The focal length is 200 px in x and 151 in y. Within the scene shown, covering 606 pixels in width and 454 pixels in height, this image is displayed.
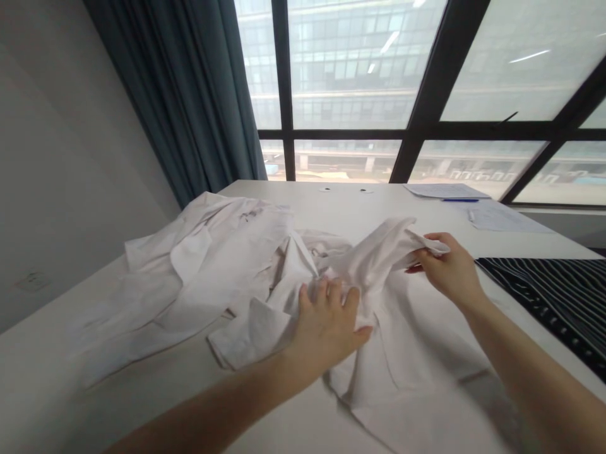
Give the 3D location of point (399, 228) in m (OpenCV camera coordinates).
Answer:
(0.137, 0.003, 0.280)

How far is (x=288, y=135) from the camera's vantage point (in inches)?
50.50

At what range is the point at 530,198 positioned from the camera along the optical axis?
5.120ft

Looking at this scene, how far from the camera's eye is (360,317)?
0.302m

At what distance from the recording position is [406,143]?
1.252m

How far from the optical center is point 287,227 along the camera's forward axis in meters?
0.501

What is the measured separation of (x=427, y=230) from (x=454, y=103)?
1.151 meters

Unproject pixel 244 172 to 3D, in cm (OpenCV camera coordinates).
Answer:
(-38.0, -46.9, 129.1)

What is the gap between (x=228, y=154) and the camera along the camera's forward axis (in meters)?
1.273

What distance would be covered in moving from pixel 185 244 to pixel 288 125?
1.212m

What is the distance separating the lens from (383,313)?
0.311 m

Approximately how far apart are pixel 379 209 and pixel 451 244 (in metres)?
0.513

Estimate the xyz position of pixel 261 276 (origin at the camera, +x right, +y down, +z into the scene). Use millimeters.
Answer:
(-86, 136, 406)

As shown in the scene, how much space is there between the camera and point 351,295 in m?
0.289

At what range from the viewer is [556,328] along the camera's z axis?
1.028 feet
